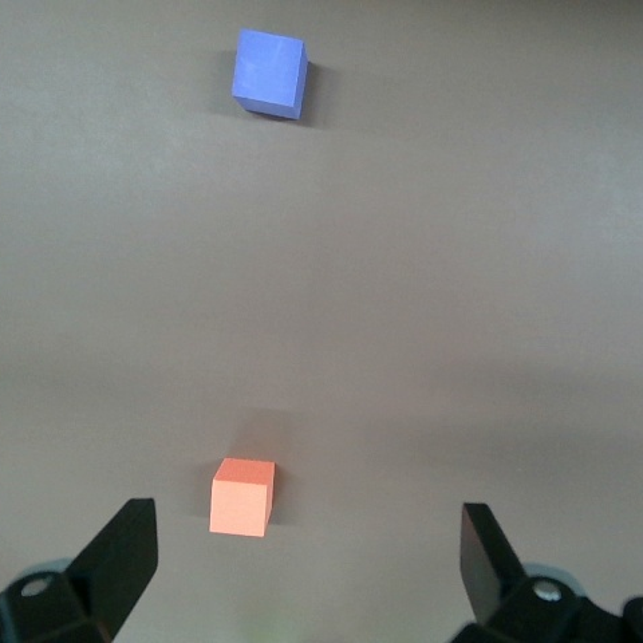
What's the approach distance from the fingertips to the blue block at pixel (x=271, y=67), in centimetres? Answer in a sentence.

The fingertips would come level with the blue block at pixel (x=271, y=67) after a forward move of 35 cm.

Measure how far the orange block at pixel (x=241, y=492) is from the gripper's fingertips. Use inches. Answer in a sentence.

Right now, the orange block at pixel (x=241, y=492) is 17 in from the gripper tips.

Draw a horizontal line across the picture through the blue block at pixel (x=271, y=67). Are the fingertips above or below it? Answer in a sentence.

In the picture, the fingertips are below the blue block at pixel (x=271, y=67).

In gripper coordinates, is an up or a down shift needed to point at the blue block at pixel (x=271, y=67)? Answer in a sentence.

For pointing at the blue block at pixel (x=271, y=67), the required vertical shift in the gripper's own frame is up.

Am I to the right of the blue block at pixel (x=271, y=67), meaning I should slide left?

Yes

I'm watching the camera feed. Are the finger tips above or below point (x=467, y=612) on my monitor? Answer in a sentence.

The finger tips appear above point (x=467, y=612) in the picture.

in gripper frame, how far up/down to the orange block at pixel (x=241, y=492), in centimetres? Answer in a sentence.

The TCP, moving up or down in the end effector's frame to center on the orange block at pixel (x=241, y=492), needs to go 17 cm down.

